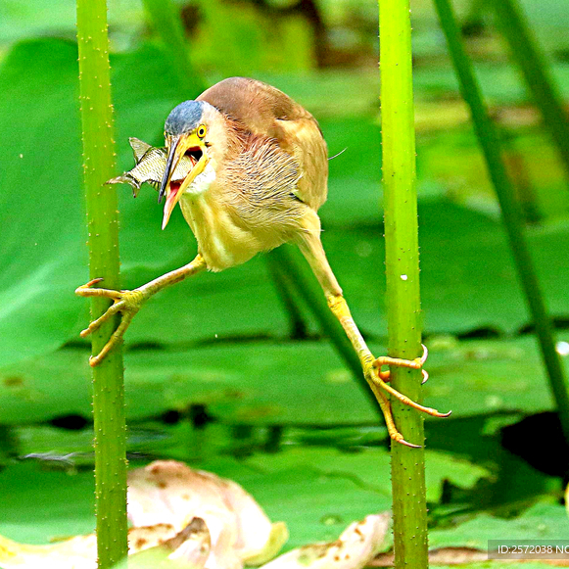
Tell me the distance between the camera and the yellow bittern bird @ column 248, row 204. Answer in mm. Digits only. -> 789
